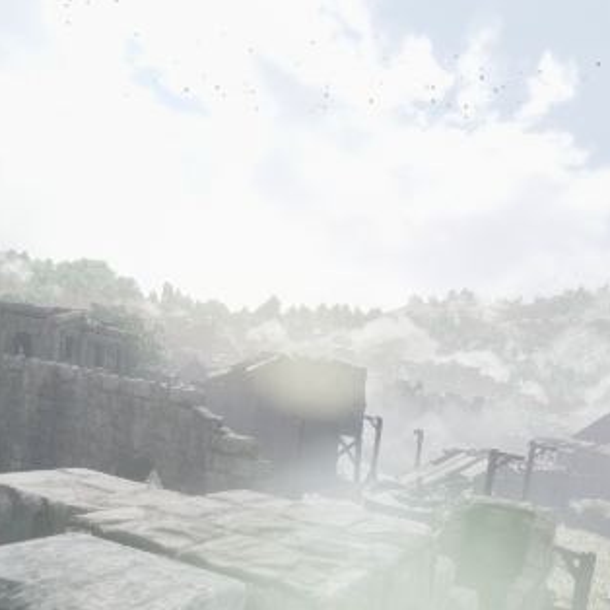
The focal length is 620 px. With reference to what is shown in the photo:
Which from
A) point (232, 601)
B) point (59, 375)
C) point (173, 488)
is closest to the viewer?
point (232, 601)

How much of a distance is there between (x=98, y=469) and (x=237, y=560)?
16058mm

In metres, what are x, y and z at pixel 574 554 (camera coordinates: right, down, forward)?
(7.43, 6.91, 15.73)

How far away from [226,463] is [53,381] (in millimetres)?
6281

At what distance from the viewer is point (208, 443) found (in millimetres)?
15133

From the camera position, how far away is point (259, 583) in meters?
2.04

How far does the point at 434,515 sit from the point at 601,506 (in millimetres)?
19454

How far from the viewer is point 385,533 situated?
292cm

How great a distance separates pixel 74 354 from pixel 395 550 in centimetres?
2684

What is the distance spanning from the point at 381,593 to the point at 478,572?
5852 mm

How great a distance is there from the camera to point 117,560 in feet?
6.81

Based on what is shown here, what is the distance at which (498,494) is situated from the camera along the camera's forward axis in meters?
47.7

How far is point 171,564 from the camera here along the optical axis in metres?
2.08

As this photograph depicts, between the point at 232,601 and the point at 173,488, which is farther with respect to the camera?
the point at 173,488

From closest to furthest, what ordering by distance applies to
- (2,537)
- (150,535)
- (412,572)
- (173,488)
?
(150,535) → (412,572) → (2,537) → (173,488)

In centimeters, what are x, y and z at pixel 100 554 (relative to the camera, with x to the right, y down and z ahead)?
(-73, 90, 213)

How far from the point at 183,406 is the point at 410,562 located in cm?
1364

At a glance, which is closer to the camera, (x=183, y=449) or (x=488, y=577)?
(x=488, y=577)

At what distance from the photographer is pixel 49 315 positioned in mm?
25561

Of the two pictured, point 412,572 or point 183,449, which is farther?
point 183,449

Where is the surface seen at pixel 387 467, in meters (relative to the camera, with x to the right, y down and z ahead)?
(9.16, 18.21, 65.72)

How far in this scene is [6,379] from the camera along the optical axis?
19.3 metres

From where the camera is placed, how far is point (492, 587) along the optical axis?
7112mm
